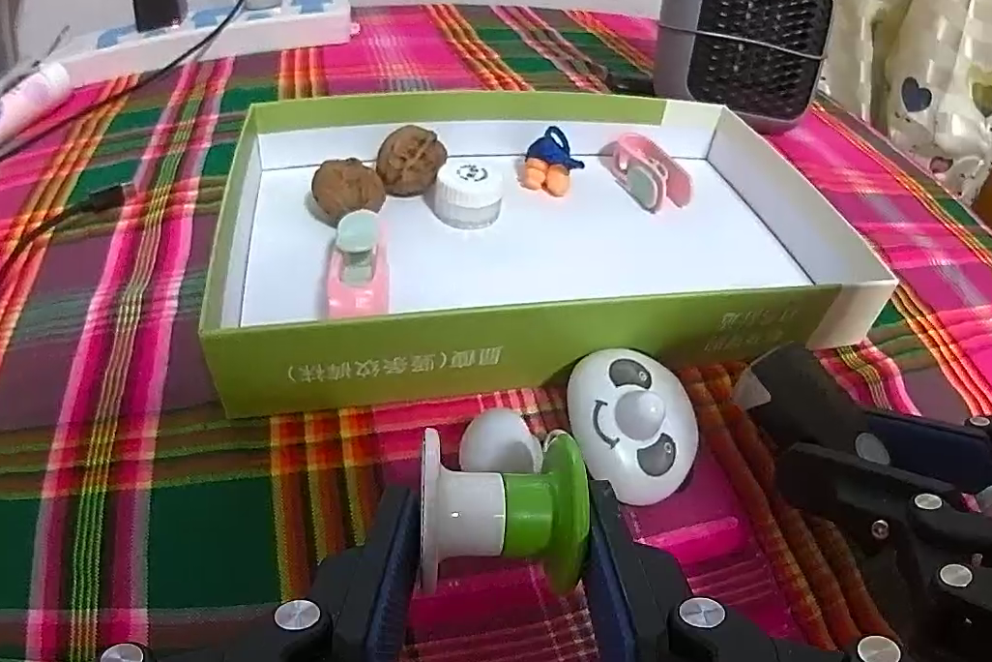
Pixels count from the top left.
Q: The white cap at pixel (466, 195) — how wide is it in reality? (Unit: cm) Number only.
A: 2.8
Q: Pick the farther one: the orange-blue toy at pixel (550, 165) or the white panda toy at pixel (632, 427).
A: orange-blue toy
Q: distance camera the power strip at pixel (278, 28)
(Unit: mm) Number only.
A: 370
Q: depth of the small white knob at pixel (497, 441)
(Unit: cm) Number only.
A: 14.2
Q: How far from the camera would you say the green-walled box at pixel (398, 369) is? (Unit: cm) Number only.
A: 16.2
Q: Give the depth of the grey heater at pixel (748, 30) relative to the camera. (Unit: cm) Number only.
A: 29.8
